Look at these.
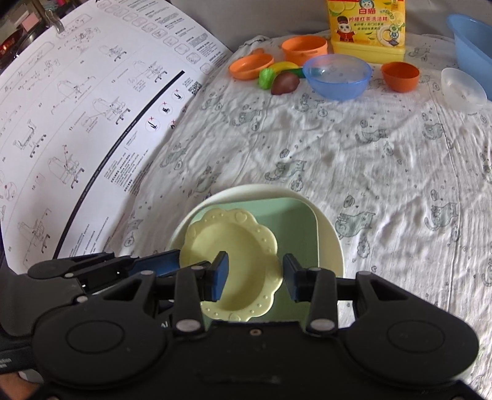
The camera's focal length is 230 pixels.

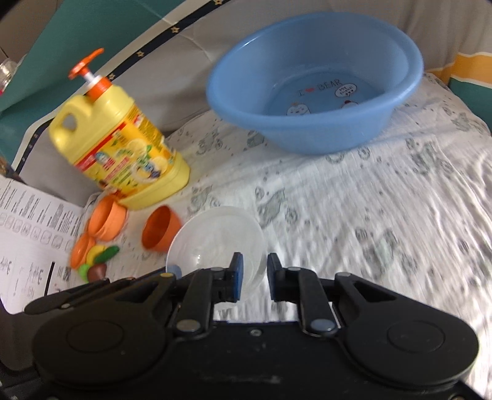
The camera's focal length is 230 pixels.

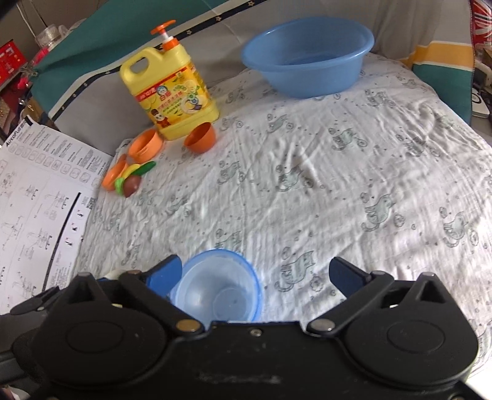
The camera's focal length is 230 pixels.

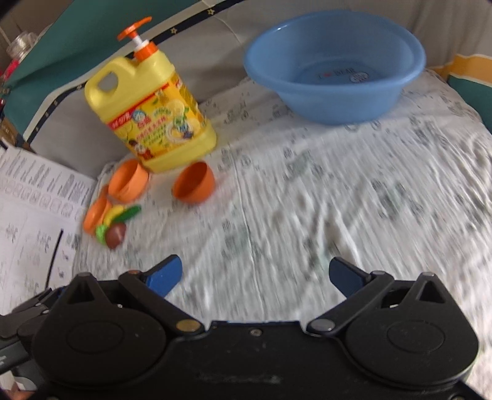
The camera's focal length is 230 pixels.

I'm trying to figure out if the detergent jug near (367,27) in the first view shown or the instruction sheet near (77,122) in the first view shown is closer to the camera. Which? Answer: It's the detergent jug.
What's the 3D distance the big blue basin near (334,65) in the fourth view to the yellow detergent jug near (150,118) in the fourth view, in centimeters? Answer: 34.3 cm
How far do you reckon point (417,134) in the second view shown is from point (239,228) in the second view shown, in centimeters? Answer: Approximately 24.0 cm.
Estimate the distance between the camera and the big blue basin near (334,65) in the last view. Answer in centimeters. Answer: About 36.4 cm.
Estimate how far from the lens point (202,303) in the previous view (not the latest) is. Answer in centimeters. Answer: Somewhere near 24.6 cm.
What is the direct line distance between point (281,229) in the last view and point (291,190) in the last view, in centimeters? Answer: It comes to 5.2 cm.
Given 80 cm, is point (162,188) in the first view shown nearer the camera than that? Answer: yep
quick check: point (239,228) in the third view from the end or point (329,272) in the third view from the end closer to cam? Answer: Point (239,228) in the third view from the end is closest.
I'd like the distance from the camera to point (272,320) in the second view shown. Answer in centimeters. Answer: Point (272,320) in the second view shown sits about 19.8 cm away.
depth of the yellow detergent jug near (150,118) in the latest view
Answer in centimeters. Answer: Approximately 30.9 cm.
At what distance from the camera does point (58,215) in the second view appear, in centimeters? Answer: Estimated at 51.4 cm.
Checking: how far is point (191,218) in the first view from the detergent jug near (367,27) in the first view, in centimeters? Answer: Estimated: 42.3 cm.
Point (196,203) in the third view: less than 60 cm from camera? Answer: yep
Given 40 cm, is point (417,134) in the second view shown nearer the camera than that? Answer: yep
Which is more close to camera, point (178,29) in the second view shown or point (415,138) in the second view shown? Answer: The nearer one is point (415,138) in the second view shown.
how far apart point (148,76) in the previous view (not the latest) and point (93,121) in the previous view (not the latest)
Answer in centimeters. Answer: About 40.8 cm.
